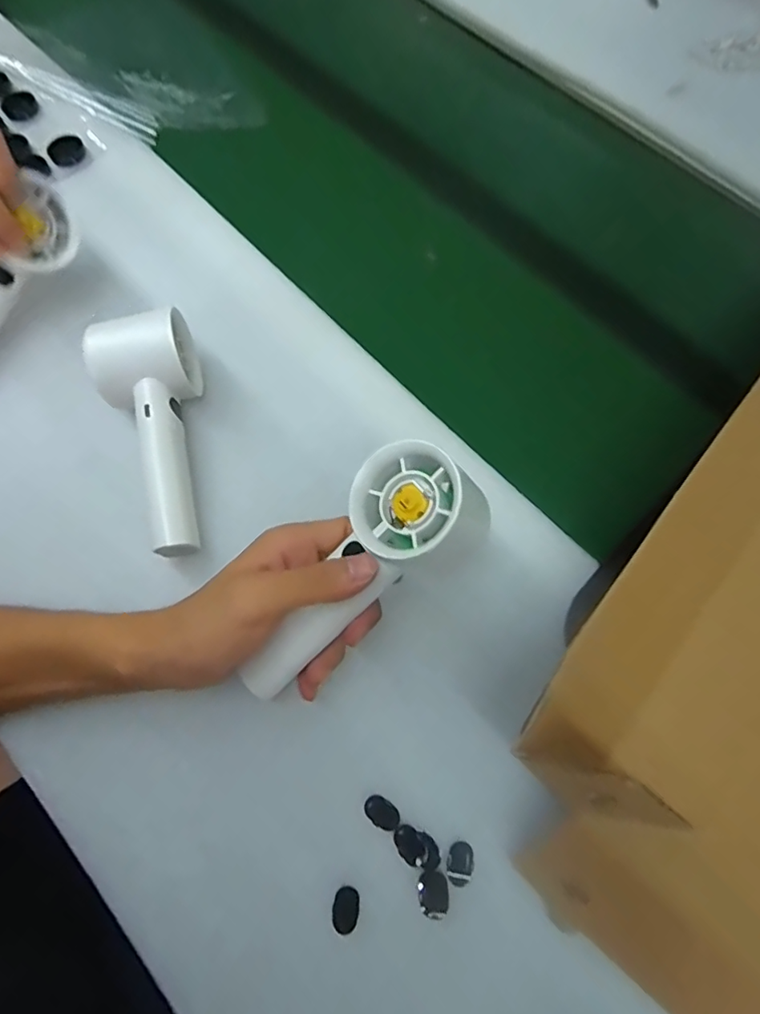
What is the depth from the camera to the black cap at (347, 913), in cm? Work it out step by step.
Edge pixels: (345, 885), (345, 936)
Actual size parallel to the image plane ≈ 2.5 cm
Apparent size = 936 − 885 = 51 px
Focal length ≈ 520 px
Depth = focal length × actual size ÷ apparent size = 520 × 2.5 ÷ 51 = 25.5 cm
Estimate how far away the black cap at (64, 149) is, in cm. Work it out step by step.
Edge pixels: (46, 151), (87, 151)
Actual size parallel to the image plane ≈ 3.5 cm
Apparent size = 87 − 46 = 41 px
Depth = focal length × actual size ÷ apparent size = 520 × 3.5 ÷ 41 = 44.4 cm
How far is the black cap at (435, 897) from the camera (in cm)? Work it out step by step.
Edge pixels: (433, 869), (435, 919)
Actual size parallel to the image plane ≈ 2.5 cm
Apparent size = √((435 − 433)² + (919 − 869)²) = 50 px
Depth = focal length × actual size ÷ apparent size = 520 × 2.5 ÷ 50 = 26.0 cm
